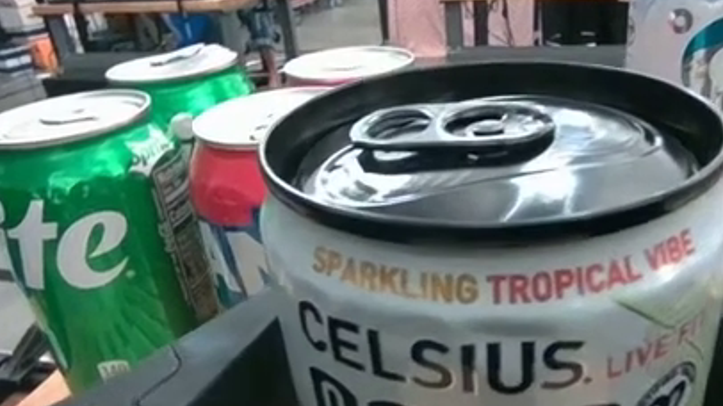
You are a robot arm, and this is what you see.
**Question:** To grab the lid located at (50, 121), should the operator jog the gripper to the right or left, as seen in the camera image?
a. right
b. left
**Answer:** b.

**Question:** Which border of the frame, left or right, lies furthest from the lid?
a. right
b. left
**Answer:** a.

